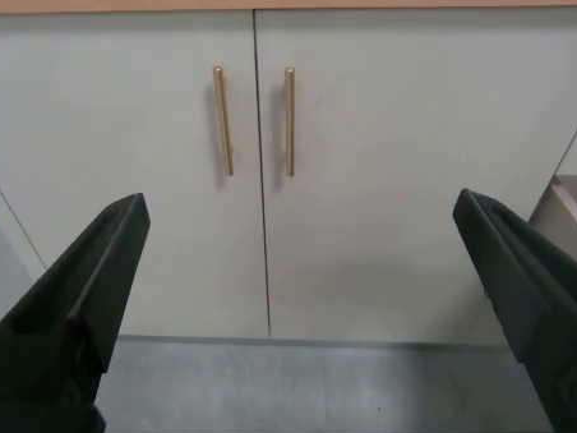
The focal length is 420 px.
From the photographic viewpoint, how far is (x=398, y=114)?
515 millimetres

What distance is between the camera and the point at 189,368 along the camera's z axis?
0.90 m

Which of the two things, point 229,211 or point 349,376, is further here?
point 349,376

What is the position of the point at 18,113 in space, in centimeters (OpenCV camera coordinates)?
(-34.4, -13.2, 51.4)

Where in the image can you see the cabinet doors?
[377,180]

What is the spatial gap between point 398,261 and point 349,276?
0.288ft

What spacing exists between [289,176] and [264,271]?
0.22 m

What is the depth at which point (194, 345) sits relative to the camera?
94.3 centimetres

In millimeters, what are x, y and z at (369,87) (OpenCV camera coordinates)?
(94, -151, 492)

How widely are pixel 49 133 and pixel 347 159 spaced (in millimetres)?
395

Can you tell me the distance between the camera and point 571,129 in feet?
1.75

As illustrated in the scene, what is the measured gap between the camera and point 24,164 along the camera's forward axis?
0.56 m

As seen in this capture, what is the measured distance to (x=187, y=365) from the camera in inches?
35.72

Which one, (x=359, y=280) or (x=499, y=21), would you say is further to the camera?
(x=359, y=280)

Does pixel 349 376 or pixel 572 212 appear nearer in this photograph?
pixel 572 212

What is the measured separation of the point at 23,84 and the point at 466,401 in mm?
949

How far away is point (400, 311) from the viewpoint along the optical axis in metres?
0.79

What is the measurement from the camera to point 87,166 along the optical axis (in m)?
0.57
